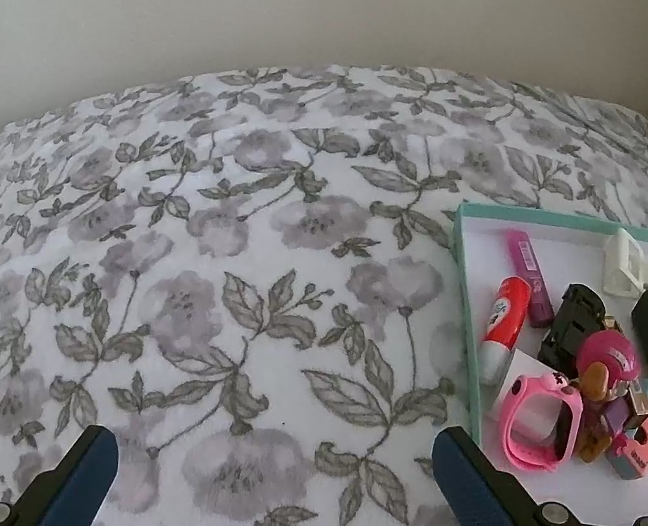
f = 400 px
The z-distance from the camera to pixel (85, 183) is 38.8 centimeters.
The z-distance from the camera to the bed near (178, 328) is 26.9 centimeters.
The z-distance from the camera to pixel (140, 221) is 33.8 centimeters.
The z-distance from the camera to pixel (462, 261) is 25.5 centimeters.
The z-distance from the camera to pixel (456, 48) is 48.0 centimeters.
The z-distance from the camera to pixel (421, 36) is 47.6 centimeters.
